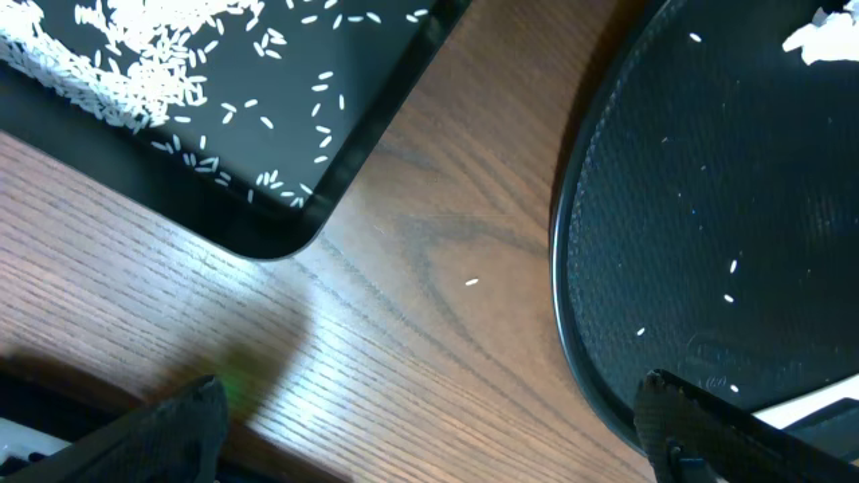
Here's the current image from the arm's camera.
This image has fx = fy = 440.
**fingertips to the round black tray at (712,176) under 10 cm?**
no

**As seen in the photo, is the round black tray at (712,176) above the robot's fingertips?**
yes

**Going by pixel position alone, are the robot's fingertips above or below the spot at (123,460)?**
above

